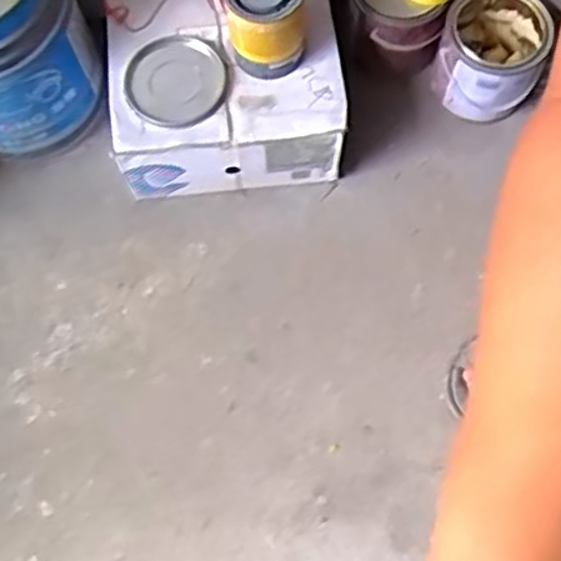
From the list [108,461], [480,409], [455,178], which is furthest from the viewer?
[455,178]

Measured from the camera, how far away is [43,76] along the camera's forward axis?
3.502 ft

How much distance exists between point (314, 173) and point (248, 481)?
1.567 ft

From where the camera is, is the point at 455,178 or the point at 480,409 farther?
the point at 455,178

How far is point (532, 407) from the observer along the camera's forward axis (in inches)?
8.88

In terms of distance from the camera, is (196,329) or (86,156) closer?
(196,329)

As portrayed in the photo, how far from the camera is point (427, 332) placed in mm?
1137

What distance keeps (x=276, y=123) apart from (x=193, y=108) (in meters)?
0.126

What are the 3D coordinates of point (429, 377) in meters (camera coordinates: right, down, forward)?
(0.219, 0.143, 1.114)

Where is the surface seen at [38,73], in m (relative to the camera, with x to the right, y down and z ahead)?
(-0.338, -0.290, 1.051)

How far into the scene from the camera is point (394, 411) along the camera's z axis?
1.103 metres

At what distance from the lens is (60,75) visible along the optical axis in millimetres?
1096

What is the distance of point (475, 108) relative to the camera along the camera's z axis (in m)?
1.215

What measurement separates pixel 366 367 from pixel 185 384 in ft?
0.891

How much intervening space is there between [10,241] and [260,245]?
1.338 ft

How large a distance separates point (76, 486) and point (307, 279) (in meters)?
0.454

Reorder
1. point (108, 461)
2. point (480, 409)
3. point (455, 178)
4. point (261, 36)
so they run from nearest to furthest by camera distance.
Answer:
point (480, 409) → point (261, 36) → point (108, 461) → point (455, 178)

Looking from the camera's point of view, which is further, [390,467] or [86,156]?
[86,156]

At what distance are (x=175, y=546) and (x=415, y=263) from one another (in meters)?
0.548

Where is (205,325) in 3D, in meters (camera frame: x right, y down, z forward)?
(-0.114, 0.068, 1.153)

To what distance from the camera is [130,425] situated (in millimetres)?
1122

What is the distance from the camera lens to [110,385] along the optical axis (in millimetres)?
1135

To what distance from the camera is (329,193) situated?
4.022 feet
